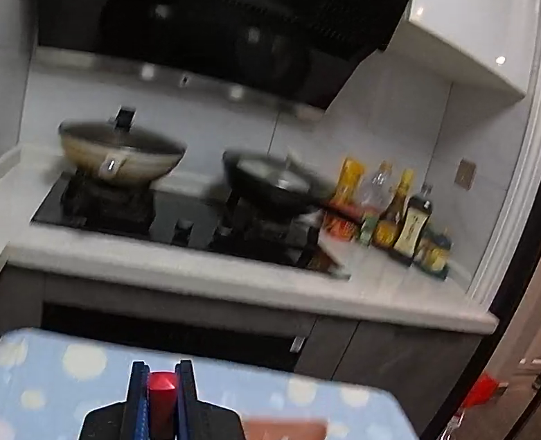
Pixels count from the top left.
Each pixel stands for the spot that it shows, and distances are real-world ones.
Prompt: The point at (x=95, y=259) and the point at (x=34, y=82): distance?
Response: around 723 millimeters

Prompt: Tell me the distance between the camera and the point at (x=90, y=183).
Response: around 971 millimeters

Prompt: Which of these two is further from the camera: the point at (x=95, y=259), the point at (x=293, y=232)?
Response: the point at (x=293, y=232)

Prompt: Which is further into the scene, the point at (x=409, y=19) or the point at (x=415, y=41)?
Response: the point at (x=415, y=41)

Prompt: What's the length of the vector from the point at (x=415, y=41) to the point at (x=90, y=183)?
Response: around 1011 millimeters

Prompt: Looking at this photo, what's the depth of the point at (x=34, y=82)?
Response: around 1100 millimeters

